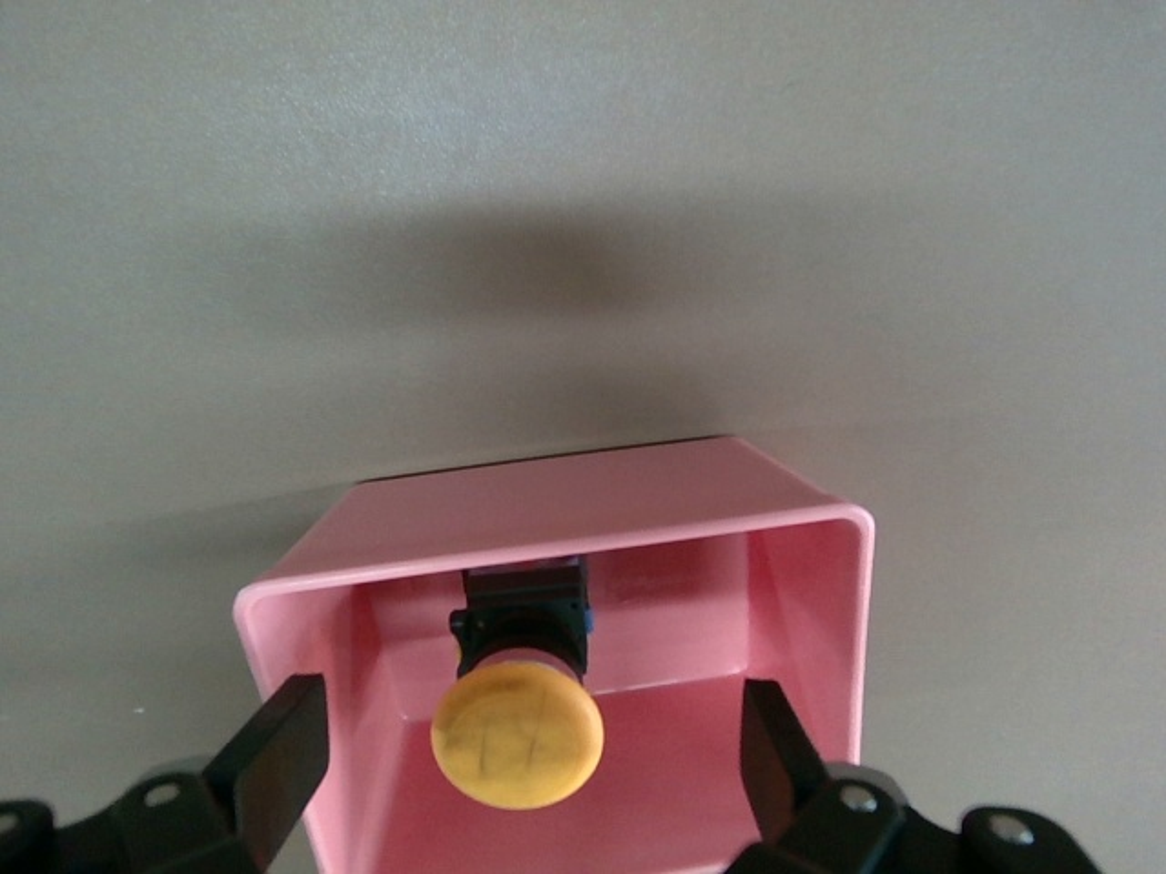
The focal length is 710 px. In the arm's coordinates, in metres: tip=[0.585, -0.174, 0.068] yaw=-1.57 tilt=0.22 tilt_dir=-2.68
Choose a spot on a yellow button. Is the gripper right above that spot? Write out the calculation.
Yellow button: at (518, 731)
Going straight down, the gripper lands at: (541, 696)
Error right in the image ≈ -0.005 m
Error up in the image ≈ -0.001 m
Image right, in the arm's axes = (cos(yaw), sin(yaw)) = (cos(-1.57), sin(-1.57)) = (0.001, -1.000)
Image up, in the arm's axes = (-sin(yaw), cos(yaw)) = (1.000, 0.001)
Move = error right × image right + error up × image up = -0.005 × (0.001, -1.000) + (-0.001) × (1.000, 0.001) = (-0.001, 0.005) m
Target = tip + move = (0.585, -0.174) + (-0.001, 0.005) = (0.584, -0.169) m
Length of the move = √((-0.001)² + 0.005²) = 0.005 m
Lined up (within 0.02 m)? 0.005 < 0.02, so yes
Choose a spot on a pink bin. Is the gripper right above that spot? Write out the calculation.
Pink bin: at (800, 547)
Going straight down, the gripper lands at: (541, 696)
Error right in the image ≈ 0.075 m
Error up in the image ≈ 0.017 m
Image right, in the arm's axes = (cos(yaw), sin(yaw)) = (cos(-1.57), sin(-1.57)) = (0.001, -1.000)
Image up, in the arm's axes = (-sin(yaw), cos(yaw)) = (1.000, 0.001)
Move = error right × image right + error up × image up = 0.075 × (0.001, -1.000) + 0.017 × (1.000, 0.001) = (0.017, -0.075) m
Target = tip + move = (0.585, -0.174) + (0.017, -0.075) = (0.602, -0.249) m
Length of the move = √(0.017² + (-0.075)²) = 0.077 m
Lined up (within 0.02 m)? 0.077 ≥ 0.02, so no
